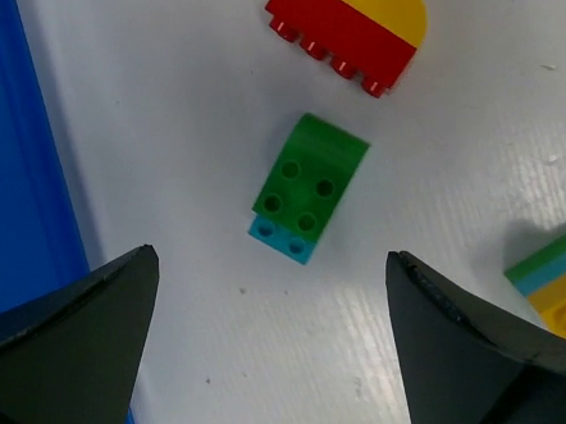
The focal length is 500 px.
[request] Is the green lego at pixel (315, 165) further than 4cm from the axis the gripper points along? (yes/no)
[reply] no
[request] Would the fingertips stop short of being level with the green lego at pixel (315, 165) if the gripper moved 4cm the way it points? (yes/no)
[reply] yes
